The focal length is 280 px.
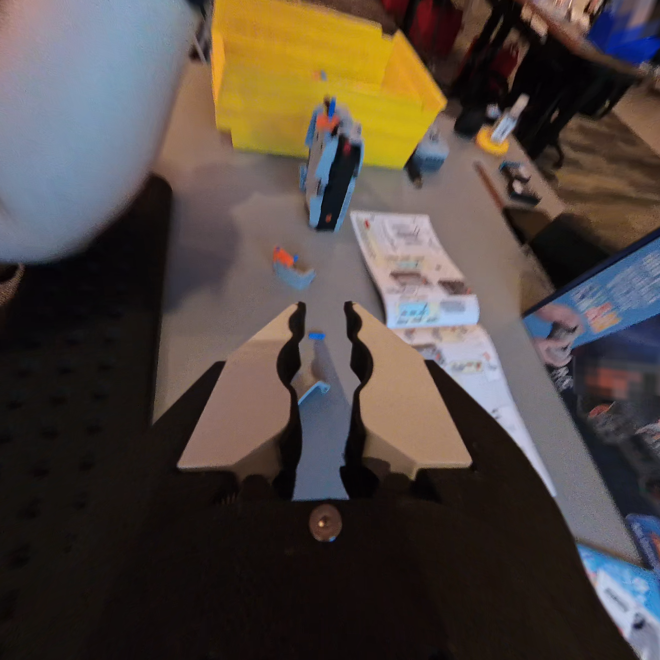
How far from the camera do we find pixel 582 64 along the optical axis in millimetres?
1552

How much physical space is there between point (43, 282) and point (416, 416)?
29.3 cm

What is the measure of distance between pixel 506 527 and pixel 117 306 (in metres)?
0.272

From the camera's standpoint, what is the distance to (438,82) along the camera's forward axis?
2543mm

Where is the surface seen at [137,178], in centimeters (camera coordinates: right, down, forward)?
(-13.7, -10.8, 19.7)

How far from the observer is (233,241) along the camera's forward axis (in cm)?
30.8

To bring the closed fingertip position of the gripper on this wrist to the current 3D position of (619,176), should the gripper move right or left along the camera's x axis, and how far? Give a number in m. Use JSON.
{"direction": "right", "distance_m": 2.772}

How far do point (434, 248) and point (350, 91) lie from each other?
218 millimetres

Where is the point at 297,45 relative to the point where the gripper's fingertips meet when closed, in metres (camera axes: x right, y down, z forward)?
(-0.049, -0.436, 0.284)

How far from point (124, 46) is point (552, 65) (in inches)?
97.90

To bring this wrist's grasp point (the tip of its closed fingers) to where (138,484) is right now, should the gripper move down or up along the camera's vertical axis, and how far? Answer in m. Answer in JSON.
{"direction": "down", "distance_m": 0.047}

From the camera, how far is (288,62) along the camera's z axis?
1.478 feet

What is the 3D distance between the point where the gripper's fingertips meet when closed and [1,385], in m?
0.222

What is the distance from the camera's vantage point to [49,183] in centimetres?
17.0

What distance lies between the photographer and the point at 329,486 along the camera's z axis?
0.221 meters

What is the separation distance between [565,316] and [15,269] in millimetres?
542

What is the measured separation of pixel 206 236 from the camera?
11.89 inches

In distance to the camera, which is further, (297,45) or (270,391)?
(297,45)

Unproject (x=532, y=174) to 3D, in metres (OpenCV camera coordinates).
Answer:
(0.420, -0.323, 0.574)

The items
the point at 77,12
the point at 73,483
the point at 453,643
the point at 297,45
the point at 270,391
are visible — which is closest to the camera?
the point at 453,643

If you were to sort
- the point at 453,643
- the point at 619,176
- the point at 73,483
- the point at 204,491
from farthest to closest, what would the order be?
the point at 619,176, the point at 73,483, the point at 204,491, the point at 453,643

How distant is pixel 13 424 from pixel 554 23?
99.14 inches

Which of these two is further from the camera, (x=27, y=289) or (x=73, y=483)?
(x=27, y=289)

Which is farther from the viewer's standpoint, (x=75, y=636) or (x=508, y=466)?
(x=508, y=466)

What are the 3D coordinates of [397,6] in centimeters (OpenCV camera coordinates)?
(76.9, -368.4, 315.2)

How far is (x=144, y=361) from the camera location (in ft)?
0.708

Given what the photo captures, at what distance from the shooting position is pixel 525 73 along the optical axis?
203.5 cm
